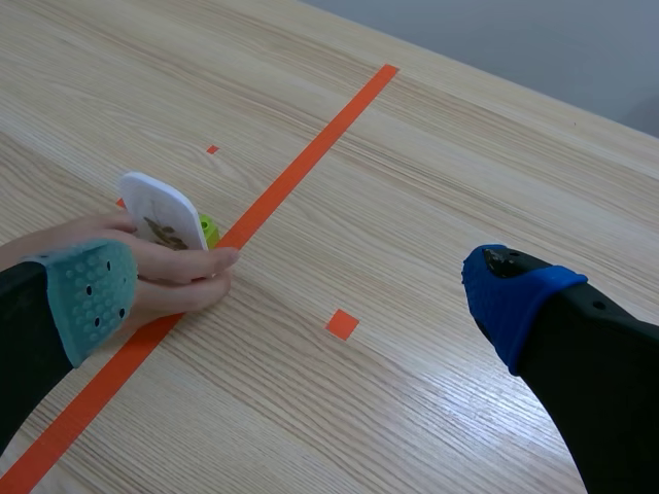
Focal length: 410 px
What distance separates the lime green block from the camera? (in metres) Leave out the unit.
0.326

